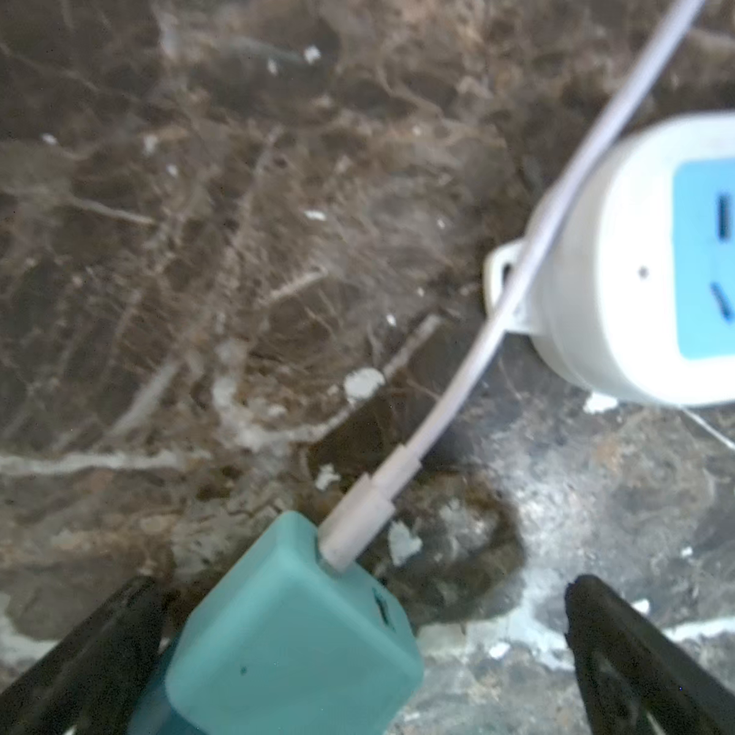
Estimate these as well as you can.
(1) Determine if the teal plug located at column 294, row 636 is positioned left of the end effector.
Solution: yes
